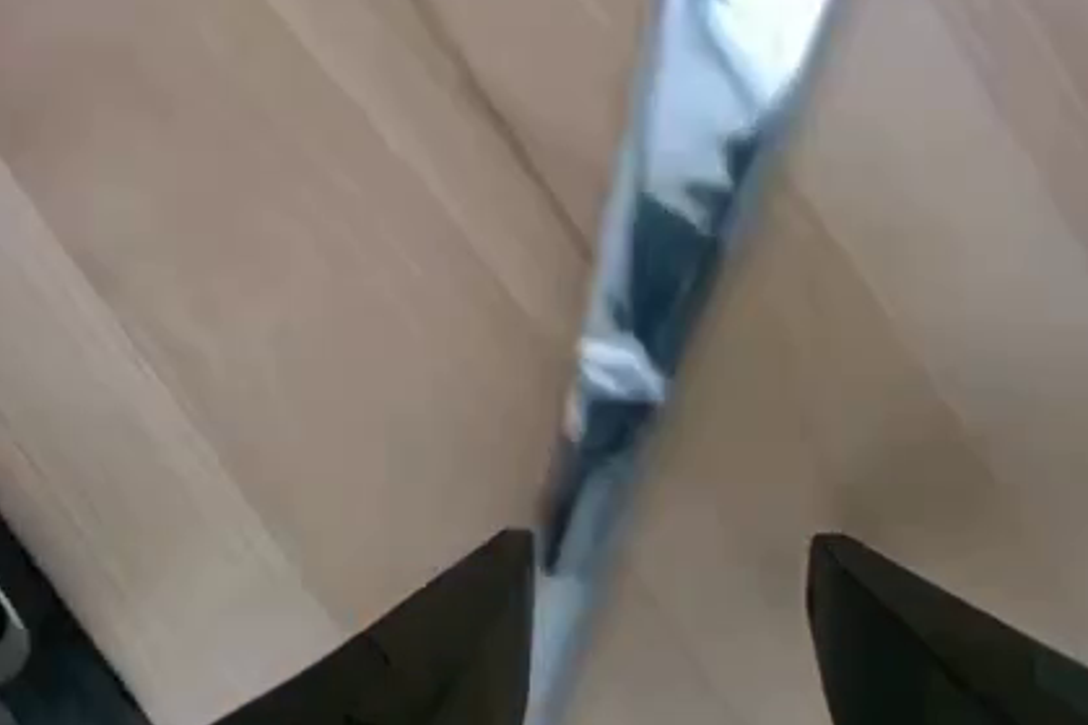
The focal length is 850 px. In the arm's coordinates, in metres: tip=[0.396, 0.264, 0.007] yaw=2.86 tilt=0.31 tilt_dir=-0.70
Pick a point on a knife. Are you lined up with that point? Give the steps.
Knife: pixel (655, 281)
Spot straight below the gripper: (684, 539)
Error right in the picture ≈ -0.005 m
Error up in the picture ≈ 0.035 m
Picture right, in the arm's axes = (cos(yaw), sin(yaw)) = (cos(2.86), sin(2.86)) = (-0.961, 0.278)
Picture up, in the arm's axes = (-sin(yaw), cos(yaw)) = (-0.278, -0.961)
Move = error right × picture right + error up × picture up = -0.005 × (-0.961, 0.278) + 0.035 × (-0.278, -0.961) = (-0.005, -0.035) m
Goal = tip + move = (0.396, 0.264) + (-0.005, -0.035) = (0.391, 0.229) m
Distance to move = √((-0.005)² + (-0.035)²) = 0.035 m
Lined up (within 0.02 m)? 0.035 ≥ 0.02, so no
